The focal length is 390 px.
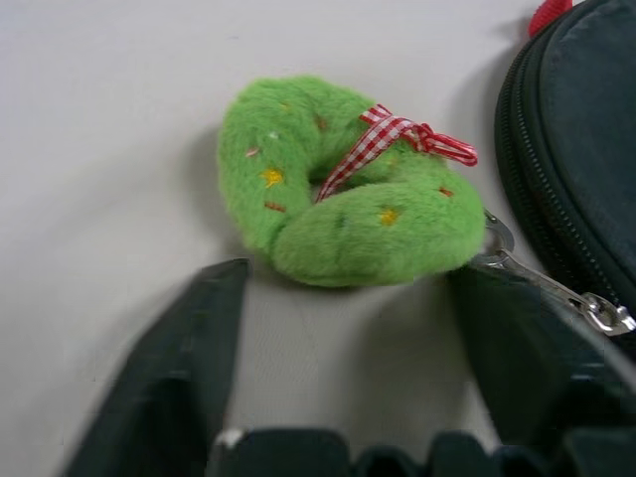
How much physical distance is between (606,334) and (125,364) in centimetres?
9.9

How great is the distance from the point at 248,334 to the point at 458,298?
5.3 cm

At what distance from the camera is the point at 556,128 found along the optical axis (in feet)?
0.371

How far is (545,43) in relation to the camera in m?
0.132

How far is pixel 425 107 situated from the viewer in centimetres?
14.0

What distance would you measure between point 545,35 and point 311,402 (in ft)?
0.478

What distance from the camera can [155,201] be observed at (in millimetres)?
113

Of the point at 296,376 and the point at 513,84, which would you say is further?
the point at 513,84

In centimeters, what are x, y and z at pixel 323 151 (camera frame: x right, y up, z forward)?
(0.1, 2.5, 10.9)

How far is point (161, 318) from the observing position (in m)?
0.073

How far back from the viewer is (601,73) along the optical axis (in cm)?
13.3

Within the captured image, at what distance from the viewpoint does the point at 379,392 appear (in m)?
0.091

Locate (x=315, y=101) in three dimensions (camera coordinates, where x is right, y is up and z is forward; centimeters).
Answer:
(-0.1, 3.8, 10.8)

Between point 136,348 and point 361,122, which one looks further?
point 361,122

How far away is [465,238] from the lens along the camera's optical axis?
86 mm

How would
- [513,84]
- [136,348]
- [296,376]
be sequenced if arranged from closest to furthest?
[136,348] < [296,376] < [513,84]

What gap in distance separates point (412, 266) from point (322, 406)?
0.038 m

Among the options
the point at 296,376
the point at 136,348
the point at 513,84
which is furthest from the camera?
the point at 513,84

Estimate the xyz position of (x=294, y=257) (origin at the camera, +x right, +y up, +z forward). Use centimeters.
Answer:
(-0.5, -0.4, 8.9)

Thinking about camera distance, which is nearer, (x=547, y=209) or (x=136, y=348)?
(x=136, y=348)

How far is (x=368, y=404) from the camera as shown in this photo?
0.090 meters

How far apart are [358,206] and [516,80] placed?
87 mm
